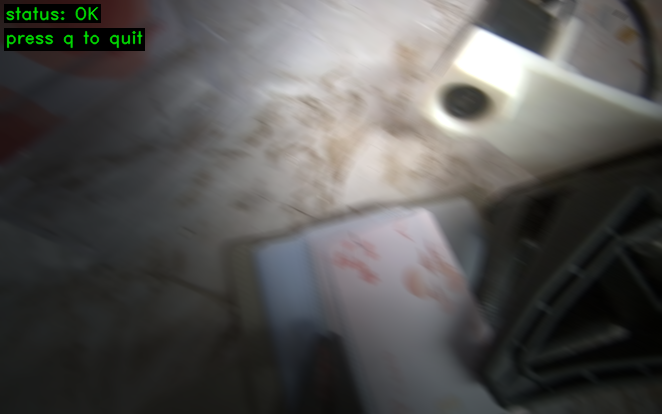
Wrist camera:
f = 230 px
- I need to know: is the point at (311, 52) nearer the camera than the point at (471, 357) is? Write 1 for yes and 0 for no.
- 0
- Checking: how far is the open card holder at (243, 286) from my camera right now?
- about 99 millimetres
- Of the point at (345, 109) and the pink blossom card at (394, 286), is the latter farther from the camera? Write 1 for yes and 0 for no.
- 0
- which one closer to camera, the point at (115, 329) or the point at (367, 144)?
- the point at (115, 329)
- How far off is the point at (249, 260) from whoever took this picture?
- about 104 millimetres
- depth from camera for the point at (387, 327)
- about 95 millimetres
